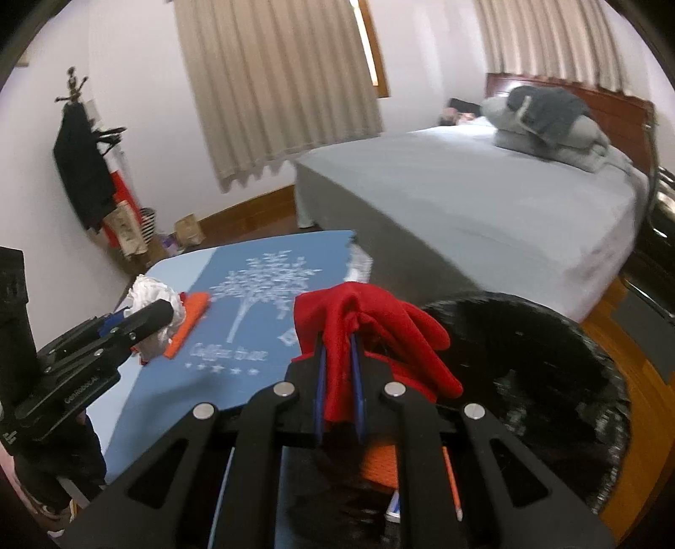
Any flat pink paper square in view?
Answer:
no
